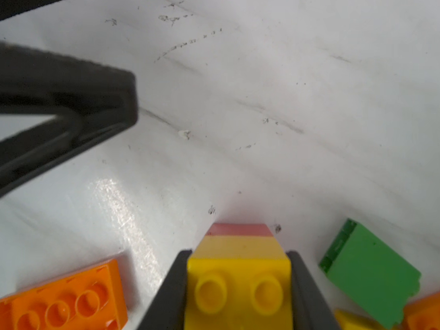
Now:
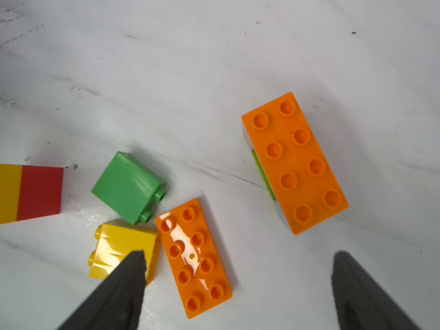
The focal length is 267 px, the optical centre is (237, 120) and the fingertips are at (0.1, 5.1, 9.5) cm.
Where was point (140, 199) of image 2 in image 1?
[398, 296]
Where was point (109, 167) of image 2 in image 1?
[345, 243]
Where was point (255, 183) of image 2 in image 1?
out of view
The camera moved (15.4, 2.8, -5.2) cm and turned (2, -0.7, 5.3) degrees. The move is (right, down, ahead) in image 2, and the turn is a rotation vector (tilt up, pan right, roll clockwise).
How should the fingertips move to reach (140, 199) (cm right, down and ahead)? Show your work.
Same point in image 1: (398, 296)
Lens distortion: small
Corrected for the turn = (398, 296) rotated by (-2, 0.7, -5.3) degrees = (423, 295)
Shift in x = 423 - 140 = 283 px
Pixels from centre = 423 - 237 = 186 px
Depth = (focal length * move right - pixels from centre * move ahead) / shift = (267 * 15.4 - 186 * (-5.2)) / 283 = (4111.8 - (-967.2)) / 283 = 5079 / 283 = 17.9 cm
Right of the camera: about -6.5 cm
Down from the camera: about 5.0 cm
Offset = (right, down, depth) - fingertips = (-6.5, 5.0, 17.9) - (0.1, 5.1, 9.5) = (-6.6, -0.1, 8.4) cm
Would the fingertips close on that exact spot? no
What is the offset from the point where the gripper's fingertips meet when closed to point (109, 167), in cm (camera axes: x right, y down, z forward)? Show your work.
Same point in image 1: (345, 243)
Lens distortion: small
Corrected for the turn = (345, 243) rotated by (-2, 0.7, -5.3) degrees = (362, 244)
Shift in x = 362 - 109 = 253 px
Pixels from centre = 362 - 237 = 125 px
Depth = (focal length * move right - pixels from centre * move ahead) / shift = (267 * 15.4 - 125 * (-5.2)) / 253 = (4111.8 - (-650)) / 253 = 4761.8 / 253 = 18.8 cm
Right of the camera: about -9.0 cm
Down from the camera: about 3.1 cm
Offset = (right, down, depth) - fingertips = (-9.0, 3.1, 18.8) - (0.1, 5.1, 9.5) = (-9.1, -2.0, 9.3) cm
Would the fingertips close on that exact spot? no
